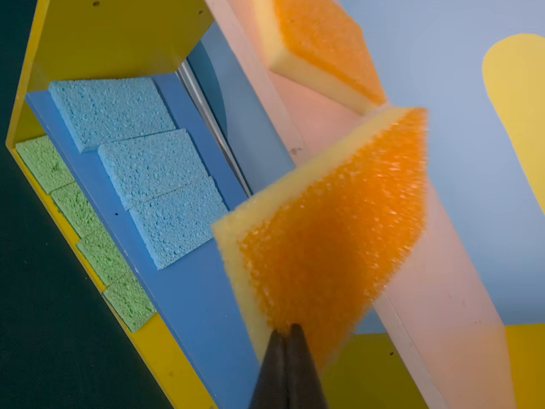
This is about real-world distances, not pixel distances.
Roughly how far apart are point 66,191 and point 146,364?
0.26 m

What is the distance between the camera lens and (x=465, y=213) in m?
0.38

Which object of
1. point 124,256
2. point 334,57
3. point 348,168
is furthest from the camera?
point 124,256

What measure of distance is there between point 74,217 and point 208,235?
18.5 cm

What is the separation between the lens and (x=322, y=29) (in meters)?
0.17

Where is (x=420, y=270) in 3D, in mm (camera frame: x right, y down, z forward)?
(111, 46, 213)

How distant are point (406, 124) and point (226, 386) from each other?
0.35m

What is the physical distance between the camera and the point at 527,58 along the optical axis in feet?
0.95

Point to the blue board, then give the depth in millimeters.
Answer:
[198, 297], 368 millimeters

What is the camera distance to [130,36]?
0.995ft

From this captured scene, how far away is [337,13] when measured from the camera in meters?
0.19

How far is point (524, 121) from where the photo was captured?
1.022 ft

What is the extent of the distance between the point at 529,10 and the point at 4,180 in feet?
2.14

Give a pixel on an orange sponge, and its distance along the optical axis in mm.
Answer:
(330, 228), 111 mm

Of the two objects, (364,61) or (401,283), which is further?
(364,61)

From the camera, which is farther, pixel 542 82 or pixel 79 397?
pixel 79 397

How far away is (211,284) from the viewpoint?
1.264 feet

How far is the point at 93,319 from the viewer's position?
1.346 feet

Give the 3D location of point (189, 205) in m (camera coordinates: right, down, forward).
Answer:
(-0.108, -0.001, 0.381)
